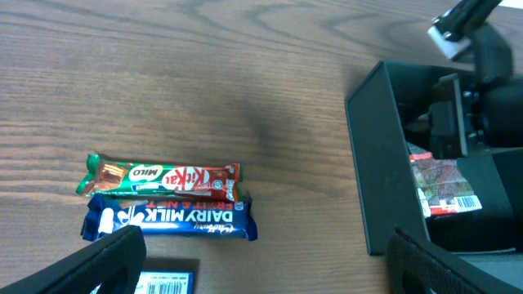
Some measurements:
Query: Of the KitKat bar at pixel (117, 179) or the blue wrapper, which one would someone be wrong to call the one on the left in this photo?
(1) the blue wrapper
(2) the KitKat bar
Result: (1) the blue wrapper
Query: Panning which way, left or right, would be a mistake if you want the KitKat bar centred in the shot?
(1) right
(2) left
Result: (1) right
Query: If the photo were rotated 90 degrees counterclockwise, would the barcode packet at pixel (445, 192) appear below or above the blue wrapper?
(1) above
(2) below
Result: (1) above
